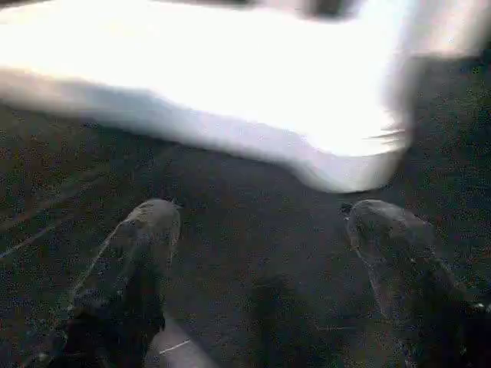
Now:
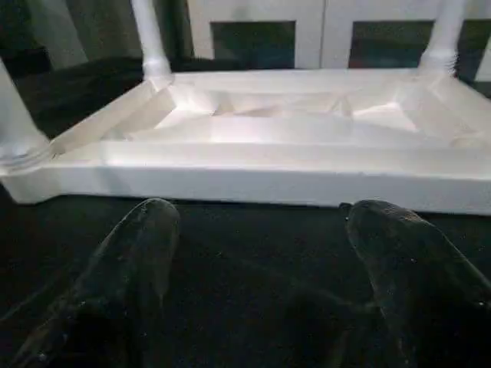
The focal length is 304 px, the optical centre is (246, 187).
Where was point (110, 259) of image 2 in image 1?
on the gripper
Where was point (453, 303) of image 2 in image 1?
on the gripper
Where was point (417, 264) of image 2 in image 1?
on the gripper
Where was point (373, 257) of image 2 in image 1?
on the gripper
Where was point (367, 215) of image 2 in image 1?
on the gripper
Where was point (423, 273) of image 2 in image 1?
on the gripper
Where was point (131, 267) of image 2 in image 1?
on the gripper
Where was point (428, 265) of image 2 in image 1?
on the gripper
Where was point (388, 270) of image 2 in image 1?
on the gripper
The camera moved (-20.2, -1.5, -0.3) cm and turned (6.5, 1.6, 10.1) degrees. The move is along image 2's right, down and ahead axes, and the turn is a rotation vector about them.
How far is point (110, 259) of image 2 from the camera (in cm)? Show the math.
Same point in image 1: it moves with the camera, so can't triangulate
Estimated depth: about 7.0 cm
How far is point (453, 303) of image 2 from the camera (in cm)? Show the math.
Same point in image 1: it moves with the camera, so can't triangulate
Estimated depth: about 6.3 cm
